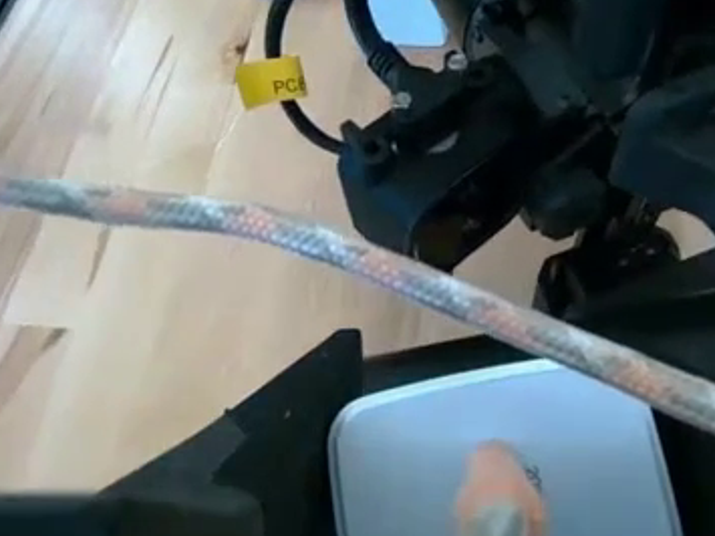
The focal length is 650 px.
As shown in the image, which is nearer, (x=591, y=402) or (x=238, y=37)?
(x=591, y=402)

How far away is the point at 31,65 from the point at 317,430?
426 mm

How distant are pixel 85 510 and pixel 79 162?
0.374 m

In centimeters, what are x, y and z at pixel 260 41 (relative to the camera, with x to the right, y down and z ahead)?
(-5.5, -13.2, 38.1)

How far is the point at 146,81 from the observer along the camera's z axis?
0.391 m

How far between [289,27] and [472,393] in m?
0.345

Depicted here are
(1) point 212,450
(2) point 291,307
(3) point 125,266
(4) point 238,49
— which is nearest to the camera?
(1) point 212,450

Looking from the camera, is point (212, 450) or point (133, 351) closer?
point (212, 450)

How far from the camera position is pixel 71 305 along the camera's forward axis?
1.096 ft

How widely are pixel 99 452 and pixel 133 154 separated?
160 mm

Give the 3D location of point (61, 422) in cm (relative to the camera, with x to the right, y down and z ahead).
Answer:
(-13.0, 6.8, 30.7)

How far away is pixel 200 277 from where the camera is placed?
1.053ft

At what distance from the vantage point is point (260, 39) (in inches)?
15.05

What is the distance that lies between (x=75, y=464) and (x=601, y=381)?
276mm

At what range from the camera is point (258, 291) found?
309 mm

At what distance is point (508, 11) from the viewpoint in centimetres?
16.4

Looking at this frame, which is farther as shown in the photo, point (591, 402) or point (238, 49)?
point (238, 49)

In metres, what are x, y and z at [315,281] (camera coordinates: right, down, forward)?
(-0.018, 0.006, 0.303)

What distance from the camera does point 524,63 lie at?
15.7 cm

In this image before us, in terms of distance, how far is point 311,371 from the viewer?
8.7 centimetres

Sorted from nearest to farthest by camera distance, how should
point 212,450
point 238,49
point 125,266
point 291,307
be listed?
point 212,450, point 291,307, point 125,266, point 238,49

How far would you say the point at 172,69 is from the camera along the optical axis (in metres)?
0.390

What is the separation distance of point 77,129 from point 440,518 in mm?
372
